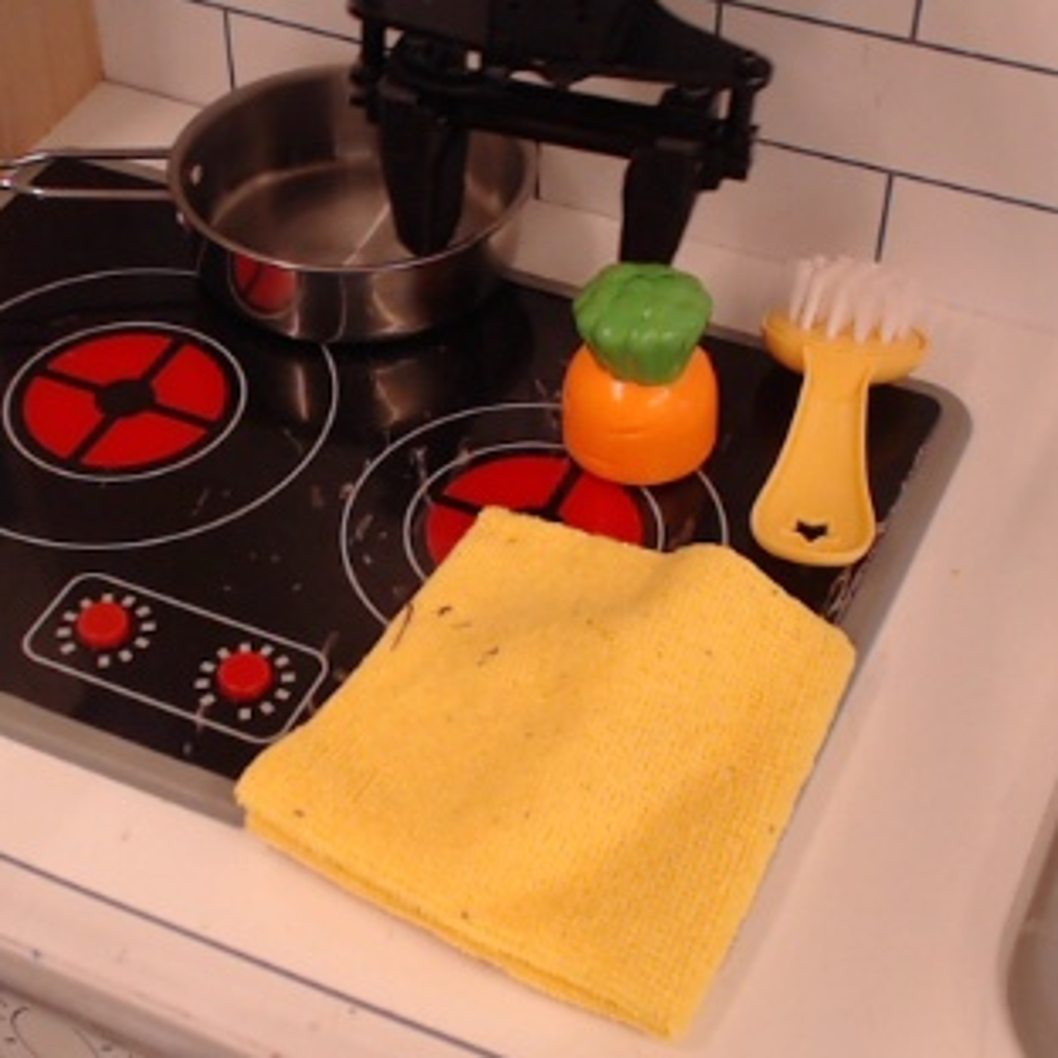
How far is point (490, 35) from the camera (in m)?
0.48
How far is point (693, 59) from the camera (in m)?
0.48
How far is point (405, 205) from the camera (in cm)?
52.0
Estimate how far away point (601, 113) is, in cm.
49.6
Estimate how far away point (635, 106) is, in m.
0.50
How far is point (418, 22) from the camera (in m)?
0.49
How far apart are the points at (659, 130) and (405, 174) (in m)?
0.07
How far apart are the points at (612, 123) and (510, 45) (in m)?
0.03
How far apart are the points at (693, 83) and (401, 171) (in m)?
0.08
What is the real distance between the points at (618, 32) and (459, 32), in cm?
3.8
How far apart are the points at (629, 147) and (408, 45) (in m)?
0.06
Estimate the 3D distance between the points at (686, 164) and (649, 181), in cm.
1.1
